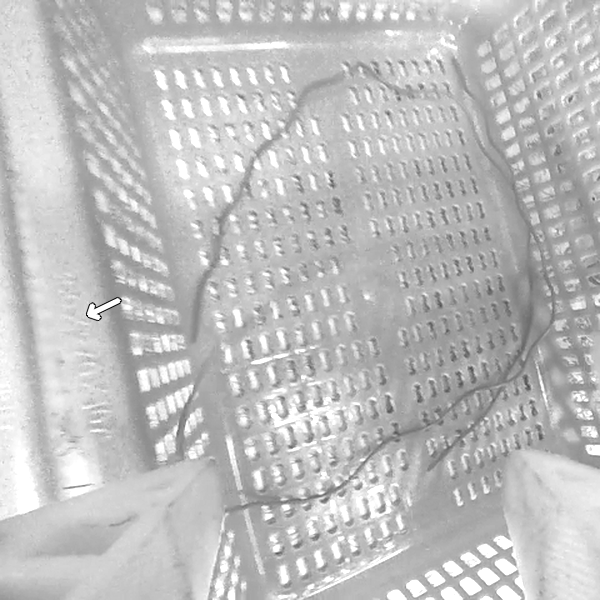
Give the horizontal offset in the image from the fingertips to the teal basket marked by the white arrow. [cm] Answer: left: 7.0
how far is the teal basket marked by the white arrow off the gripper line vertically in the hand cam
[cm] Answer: up: 1.5
